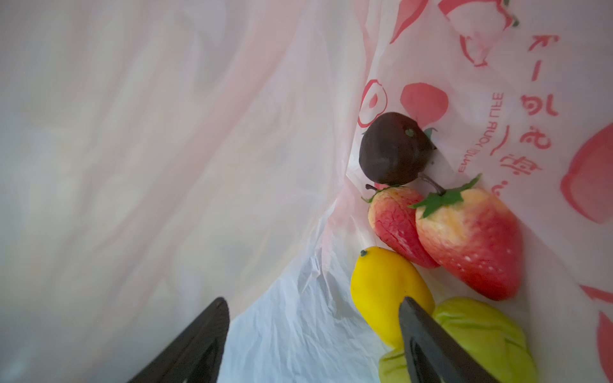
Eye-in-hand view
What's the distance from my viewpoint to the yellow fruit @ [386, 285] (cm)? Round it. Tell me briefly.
Depth: 17 cm.
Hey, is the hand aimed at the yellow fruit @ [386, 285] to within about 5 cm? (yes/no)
no
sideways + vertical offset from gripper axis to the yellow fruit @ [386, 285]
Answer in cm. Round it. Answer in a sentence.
Go 6 cm right and 6 cm down.
